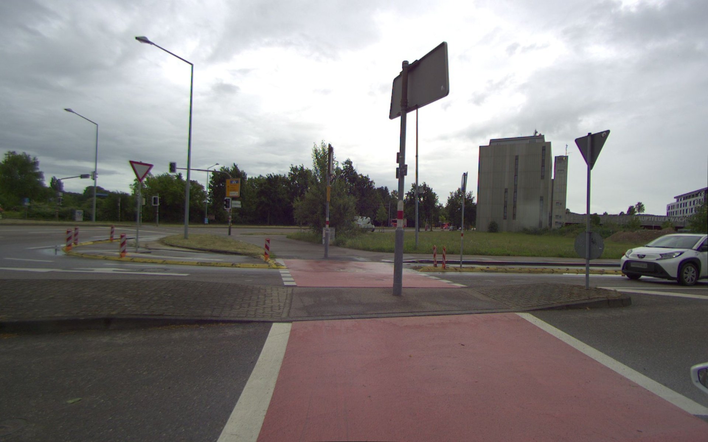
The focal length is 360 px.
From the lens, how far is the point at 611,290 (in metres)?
7.24

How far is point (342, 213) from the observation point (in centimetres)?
2331

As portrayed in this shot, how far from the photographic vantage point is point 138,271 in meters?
7.96

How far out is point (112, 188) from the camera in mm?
55594

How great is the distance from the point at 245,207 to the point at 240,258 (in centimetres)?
7066

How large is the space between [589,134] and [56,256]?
1368 centimetres

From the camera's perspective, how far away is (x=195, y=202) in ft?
216

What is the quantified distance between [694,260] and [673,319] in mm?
6746

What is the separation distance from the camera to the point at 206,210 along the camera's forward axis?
69.4 metres

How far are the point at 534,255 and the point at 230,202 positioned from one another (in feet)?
81.0

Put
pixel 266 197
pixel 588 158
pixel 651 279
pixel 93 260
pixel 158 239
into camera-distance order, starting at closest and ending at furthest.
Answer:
1. pixel 588 158
2. pixel 93 260
3. pixel 651 279
4. pixel 158 239
5. pixel 266 197

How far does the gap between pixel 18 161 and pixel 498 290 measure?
297 ft

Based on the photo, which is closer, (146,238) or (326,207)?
(146,238)

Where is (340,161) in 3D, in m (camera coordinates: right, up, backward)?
(-2.37, 8.86, -53.78)

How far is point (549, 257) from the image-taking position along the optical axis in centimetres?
1674

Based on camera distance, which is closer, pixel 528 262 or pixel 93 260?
pixel 93 260

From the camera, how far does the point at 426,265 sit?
11.5m

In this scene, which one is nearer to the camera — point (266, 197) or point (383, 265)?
point (383, 265)

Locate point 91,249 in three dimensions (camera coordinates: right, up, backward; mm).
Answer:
(-9075, -845, -12418)

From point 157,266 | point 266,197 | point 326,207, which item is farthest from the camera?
point 266,197

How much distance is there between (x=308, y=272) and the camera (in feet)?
29.6

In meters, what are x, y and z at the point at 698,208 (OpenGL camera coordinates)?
(30.66, 1.29, -32.53)

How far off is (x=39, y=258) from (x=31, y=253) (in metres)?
1.42
